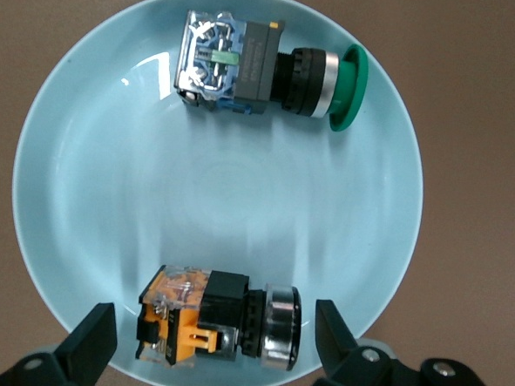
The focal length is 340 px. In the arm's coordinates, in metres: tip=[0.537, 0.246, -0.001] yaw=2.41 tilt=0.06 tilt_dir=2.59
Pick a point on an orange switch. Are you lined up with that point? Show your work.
Orange switch: at (219, 315)
Spot straight below the gripper: (217, 308)
Offset right in the picture ≈ 0.000 m
Offset up in the picture ≈ 0.008 m, ignoring height (the point only appears below the landing spot because of the viewpoint)
Picture right, in the arm's axes = (cos(yaw), sin(yaw)) = (cos(2.41), sin(2.41)) = (-0.744, 0.668)
Picture up, in the arm's axes = (-sin(yaw), cos(yaw)) = (-0.668, -0.744)
Move = offset right · picture right + offset up · picture up = 0.000 · (-0.744, 0.668) + 0.008 · (-0.668, -0.744) = (-0.005, -0.006) m
Goal = tip + move = (0.537, 0.246) + (-0.005, -0.006) = (0.532, 0.240) m
Distance to move = √((-0.005)² + (-0.006)²) = 0.008 m
Lined up (within 0.02 m)? 0.008 < 0.02, so yes
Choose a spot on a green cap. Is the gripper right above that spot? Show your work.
Green cap: at (350, 88)
Spot straight below the gripper: (217, 308)
Offset right in the picture ≈ 0.059 m
Offset up in the picture ≈ 0.102 m
Picture right, in the arm's axes = (cos(yaw), sin(yaw)) = (cos(2.41), sin(2.41)) = (-0.744, 0.668)
Picture up, in the arm's axes = (-sin(yaw), cos(yaw)) = (-0.668, -0.744)
Move = offset right · picture right + offset up · picture up = 0.059 · (-0.744, 0.668) + 0.102 · (-0.668, -0.744) = (-0.112, -0.036) m
Goal = tip + move = (0.537, 0.246) + (-0.112, -0.036) = (0.425, 0.210) m
Distance to move = √((-0.112)² + (-0.036)²) = 0.118 m
Lined up (within 0.02 m)? 0.118 ≥ 0.02, so no
